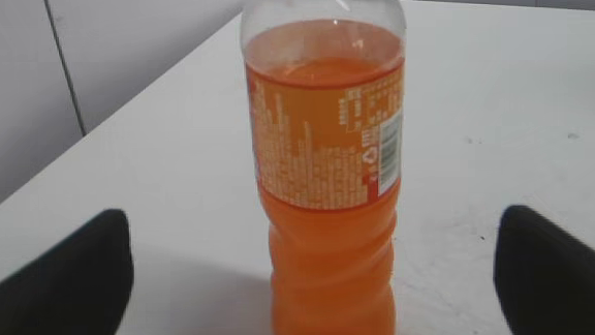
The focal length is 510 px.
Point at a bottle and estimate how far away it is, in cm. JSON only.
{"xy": [324, 26], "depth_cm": 16.5}
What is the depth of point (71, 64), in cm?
46.3
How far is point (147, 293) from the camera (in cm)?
28.1
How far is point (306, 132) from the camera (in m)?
0.174
